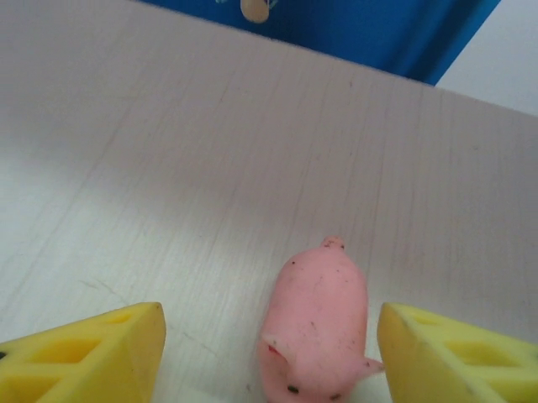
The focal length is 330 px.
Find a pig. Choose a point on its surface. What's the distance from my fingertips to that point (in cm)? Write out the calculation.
Where the fingertips would meet: pixel (272, 319), depth ≈ 9.4 cm
Pig: pixel (313, 361), depth ≈ 8.2 cm
Forward = object depth − fingertip depth = 8.2 − 9.4 = -1.2 cm
Right of the fingertips ≈ 1.0 cm
Down from the fingertips ≈ 0.6 cm
Total distance = √(forward² + right² + down²) = √((-1.2)² + 1.0² + 0.6²) = 1.7 cm
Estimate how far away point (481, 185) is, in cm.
14.4
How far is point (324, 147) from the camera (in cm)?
14.3
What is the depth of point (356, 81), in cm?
16.3
